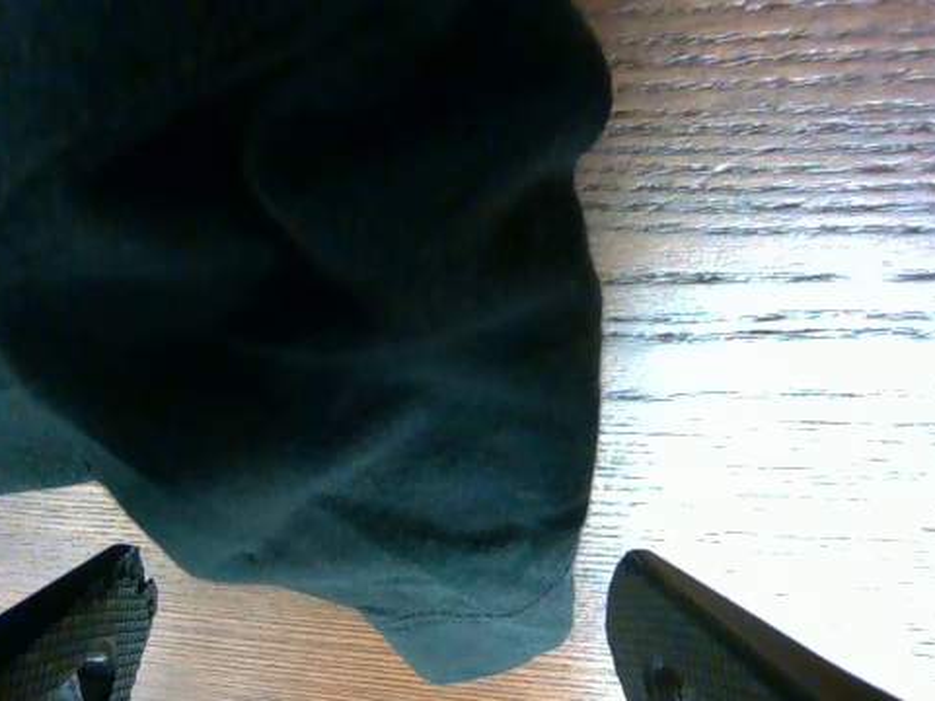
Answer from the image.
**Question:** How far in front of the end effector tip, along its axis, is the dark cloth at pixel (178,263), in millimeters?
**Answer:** around 6 mm

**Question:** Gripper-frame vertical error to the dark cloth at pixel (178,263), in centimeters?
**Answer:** up by 4.7 cm

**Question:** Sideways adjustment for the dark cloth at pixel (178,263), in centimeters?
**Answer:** left by 2.5 cm

